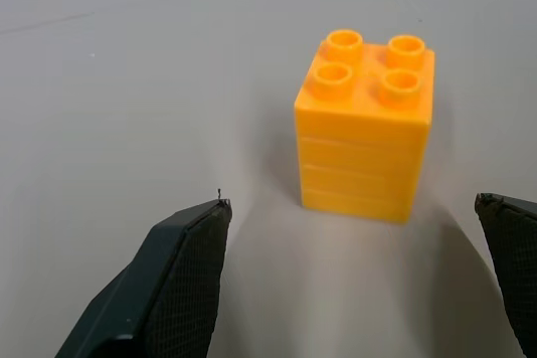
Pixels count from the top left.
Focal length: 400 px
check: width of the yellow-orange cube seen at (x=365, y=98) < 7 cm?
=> Yes.
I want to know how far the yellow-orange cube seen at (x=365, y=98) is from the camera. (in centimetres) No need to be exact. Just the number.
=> 9
